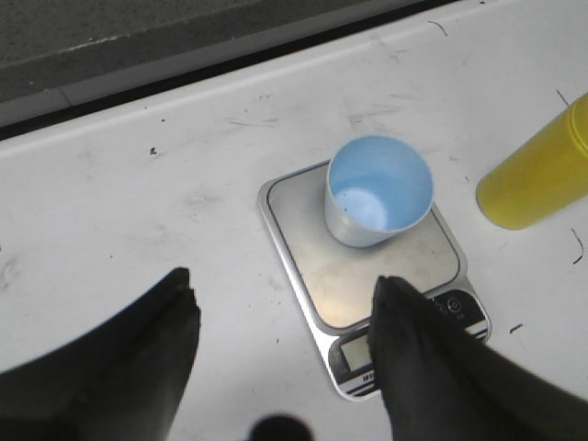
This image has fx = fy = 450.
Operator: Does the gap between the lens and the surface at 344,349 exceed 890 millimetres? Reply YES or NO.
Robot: NO
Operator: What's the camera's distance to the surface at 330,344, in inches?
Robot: I'd say 14.5 inches.
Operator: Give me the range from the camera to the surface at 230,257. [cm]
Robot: Approximately 40.7 centimetres.
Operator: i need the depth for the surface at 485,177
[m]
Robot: 0.443 metres or so.
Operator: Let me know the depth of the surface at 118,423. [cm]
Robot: Somewhere near 6.2 centimetres.
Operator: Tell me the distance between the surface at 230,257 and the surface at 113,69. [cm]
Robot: 19.3 centimetres
